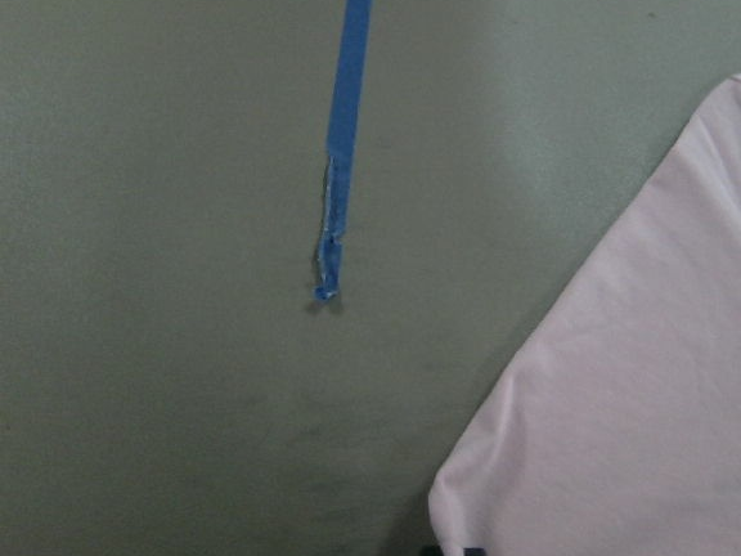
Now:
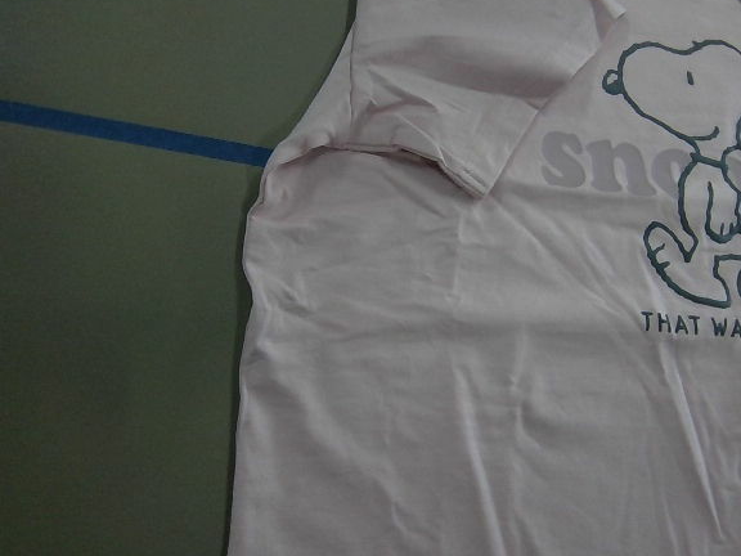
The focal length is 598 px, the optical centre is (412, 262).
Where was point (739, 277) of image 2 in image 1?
out of view
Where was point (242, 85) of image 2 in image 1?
out of view
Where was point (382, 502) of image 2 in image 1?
out of view
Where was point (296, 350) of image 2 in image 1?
out of view
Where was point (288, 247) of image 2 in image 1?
out of view
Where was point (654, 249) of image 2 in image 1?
out of view
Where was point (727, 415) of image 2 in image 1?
out of view
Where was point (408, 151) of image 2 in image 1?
out of view
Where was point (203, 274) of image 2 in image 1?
out of view
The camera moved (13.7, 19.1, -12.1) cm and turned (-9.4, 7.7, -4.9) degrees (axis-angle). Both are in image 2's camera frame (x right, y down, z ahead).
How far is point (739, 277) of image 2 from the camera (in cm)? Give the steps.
Match in image 1: out of view, so can't triangulate
Depth ≈ 33.5 cm
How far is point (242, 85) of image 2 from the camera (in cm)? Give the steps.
Match in image 1: out of view, so can't triangulate
Depth ≈ 29.5 cm
